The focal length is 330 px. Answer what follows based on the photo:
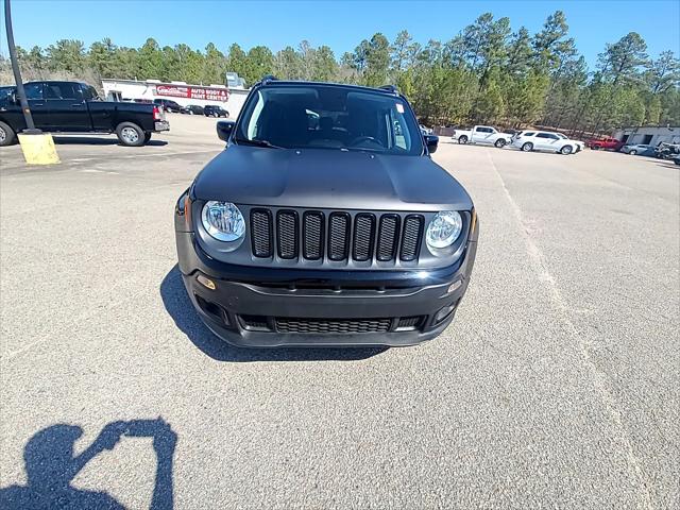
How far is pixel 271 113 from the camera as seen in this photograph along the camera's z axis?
3.10 m

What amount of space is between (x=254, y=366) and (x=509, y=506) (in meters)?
1.63

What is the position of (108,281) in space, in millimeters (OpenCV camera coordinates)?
(-2261, 255, 3199)

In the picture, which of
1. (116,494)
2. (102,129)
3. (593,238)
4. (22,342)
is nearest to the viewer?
(116,494)

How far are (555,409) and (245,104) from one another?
142 inches

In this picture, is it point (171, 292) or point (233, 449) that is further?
point (171, 292)

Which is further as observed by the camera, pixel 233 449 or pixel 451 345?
pixel 451 345

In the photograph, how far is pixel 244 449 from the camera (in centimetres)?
173

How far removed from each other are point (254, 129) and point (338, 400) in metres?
2.38

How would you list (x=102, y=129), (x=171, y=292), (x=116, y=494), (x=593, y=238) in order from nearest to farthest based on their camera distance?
(x=116, y=494)
(x=171, y=292)
(x=593, y=238)
(x=102, y=129)

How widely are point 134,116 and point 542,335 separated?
13.9 metres

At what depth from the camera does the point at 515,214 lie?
669 centimetres

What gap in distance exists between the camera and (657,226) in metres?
6.56

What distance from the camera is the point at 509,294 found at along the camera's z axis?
3439 millimetres

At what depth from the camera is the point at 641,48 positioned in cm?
7012

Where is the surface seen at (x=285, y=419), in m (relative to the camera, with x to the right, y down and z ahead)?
(-0.32, 0.97, 1.92)

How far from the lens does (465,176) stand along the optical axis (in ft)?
36.4

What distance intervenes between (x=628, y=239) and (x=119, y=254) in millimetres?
7648

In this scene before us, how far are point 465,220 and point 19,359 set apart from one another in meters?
3.09

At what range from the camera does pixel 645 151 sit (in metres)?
42.5

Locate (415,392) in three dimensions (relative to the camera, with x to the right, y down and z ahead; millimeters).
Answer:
(502, 909, 2160)

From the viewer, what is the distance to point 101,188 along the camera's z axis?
20.9 ft

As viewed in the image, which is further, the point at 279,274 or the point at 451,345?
the point at 451,345
